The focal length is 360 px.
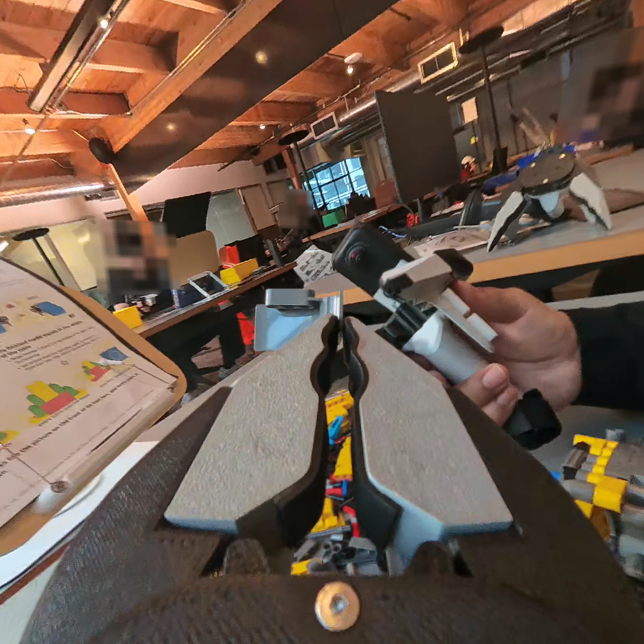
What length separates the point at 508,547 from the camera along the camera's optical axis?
56 millimetres

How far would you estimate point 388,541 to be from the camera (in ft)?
0.231

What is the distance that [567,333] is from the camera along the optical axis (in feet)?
0.833

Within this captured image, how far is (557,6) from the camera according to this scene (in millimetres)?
5015

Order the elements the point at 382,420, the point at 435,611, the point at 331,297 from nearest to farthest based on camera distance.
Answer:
the point at 435,611 < the point at 382,420 < the point at 331,297

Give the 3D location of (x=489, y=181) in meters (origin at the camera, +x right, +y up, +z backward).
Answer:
(0.938, 0.763, -2.033)

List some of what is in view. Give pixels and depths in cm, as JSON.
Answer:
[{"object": "instruction board", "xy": [18, 389], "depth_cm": 38.9}]

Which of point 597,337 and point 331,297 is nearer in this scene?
point 331,297

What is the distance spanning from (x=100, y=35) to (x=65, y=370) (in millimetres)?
4485

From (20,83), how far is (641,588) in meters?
6.534

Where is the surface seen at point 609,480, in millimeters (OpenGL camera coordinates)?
(110, -61, -126)

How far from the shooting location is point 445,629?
0.043 meters

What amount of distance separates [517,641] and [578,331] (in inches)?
11.14

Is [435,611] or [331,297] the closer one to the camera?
[435,611]

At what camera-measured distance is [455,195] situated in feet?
8.169

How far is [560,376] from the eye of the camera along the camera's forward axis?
0.254 meters

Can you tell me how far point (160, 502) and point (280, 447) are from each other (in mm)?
24

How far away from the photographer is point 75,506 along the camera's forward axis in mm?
437
